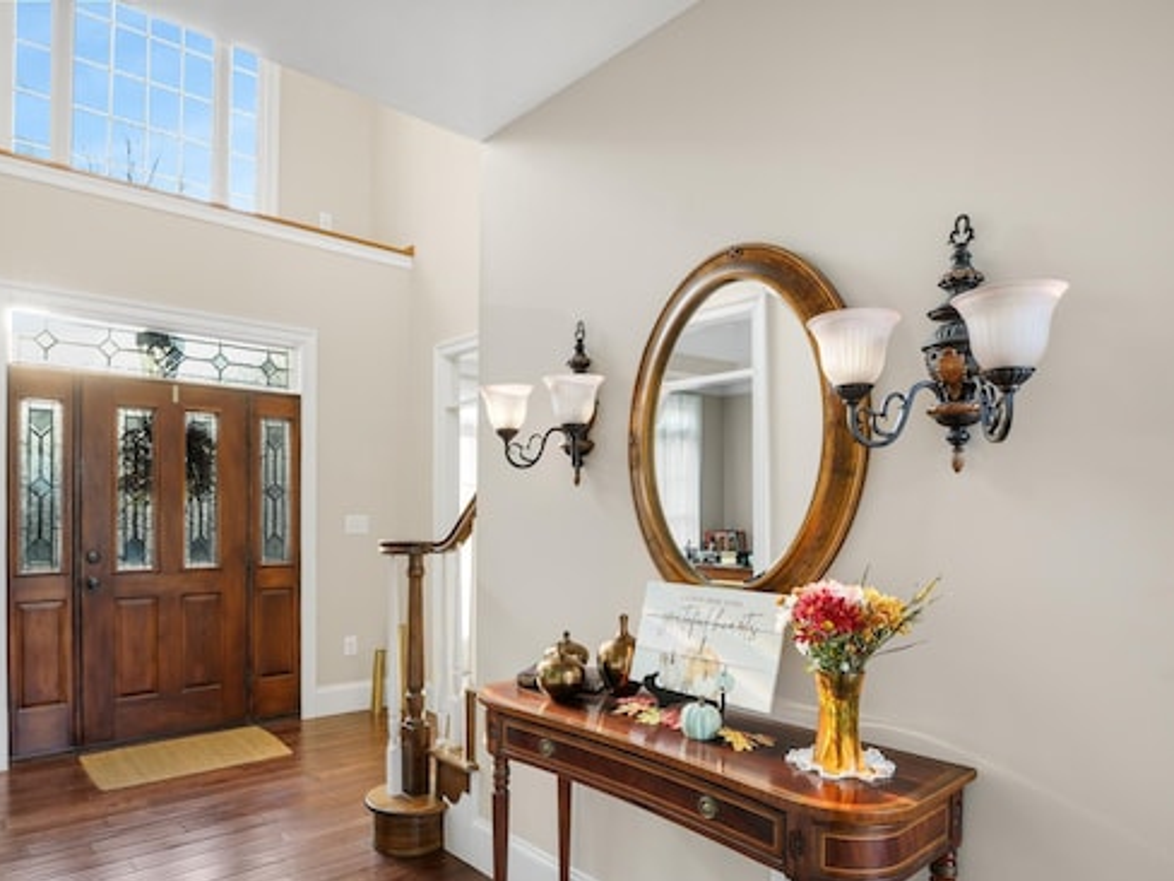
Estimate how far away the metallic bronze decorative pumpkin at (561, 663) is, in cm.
209.4
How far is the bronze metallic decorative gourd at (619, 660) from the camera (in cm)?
215.4
